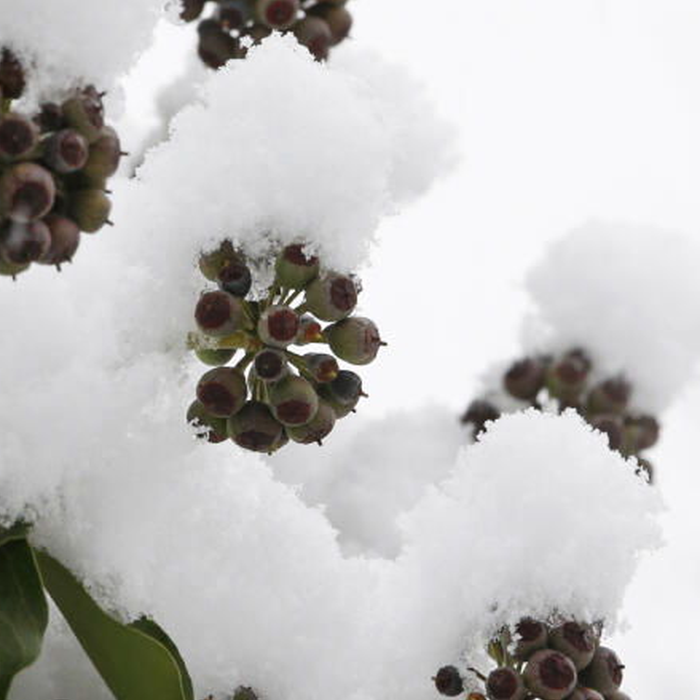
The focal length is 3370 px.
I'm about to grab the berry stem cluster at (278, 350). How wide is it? 1.5 inches.
